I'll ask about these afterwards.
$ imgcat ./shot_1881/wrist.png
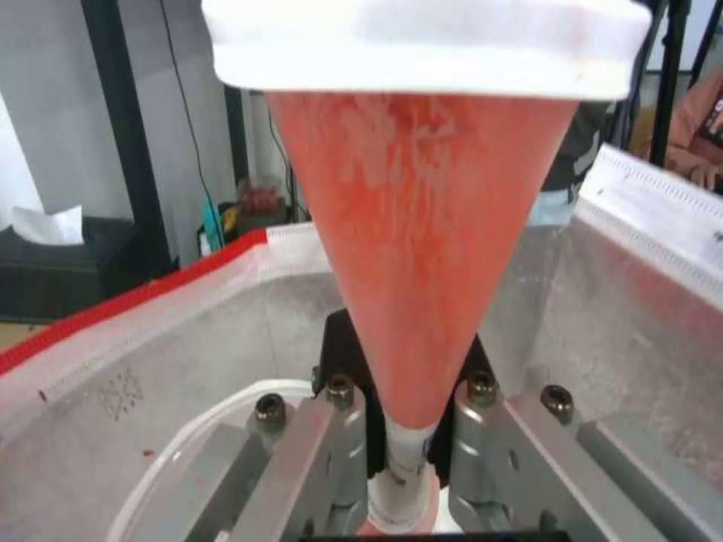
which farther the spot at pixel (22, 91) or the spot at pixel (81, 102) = The spot at pixel (81, 102)
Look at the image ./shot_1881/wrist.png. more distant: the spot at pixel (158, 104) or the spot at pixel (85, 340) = The spot at pixel (158, 104)
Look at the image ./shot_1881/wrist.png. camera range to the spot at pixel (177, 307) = 197 mm
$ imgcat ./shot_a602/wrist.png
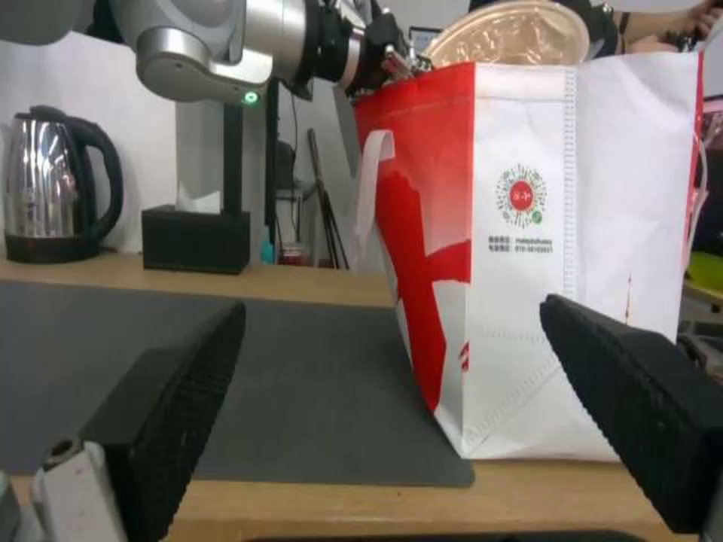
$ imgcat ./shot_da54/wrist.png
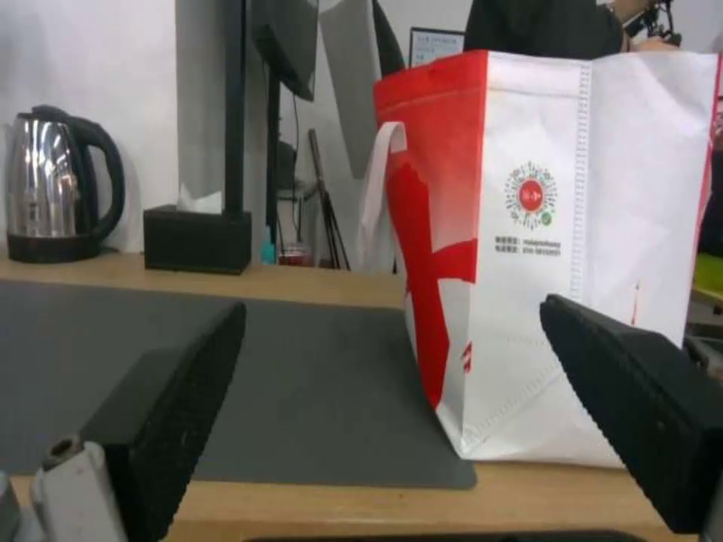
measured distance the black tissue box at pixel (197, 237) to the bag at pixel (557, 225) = 694 mm
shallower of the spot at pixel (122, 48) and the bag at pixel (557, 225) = The bag at pixel (557, 225)
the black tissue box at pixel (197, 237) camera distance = 782 mm
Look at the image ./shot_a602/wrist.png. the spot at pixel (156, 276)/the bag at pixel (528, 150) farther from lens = The spot at pixel (156, 276)
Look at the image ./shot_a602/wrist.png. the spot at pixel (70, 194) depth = 759 mm
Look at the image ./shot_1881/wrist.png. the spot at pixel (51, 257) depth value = 574 mm
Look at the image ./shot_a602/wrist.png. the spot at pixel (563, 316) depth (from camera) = 109 mm
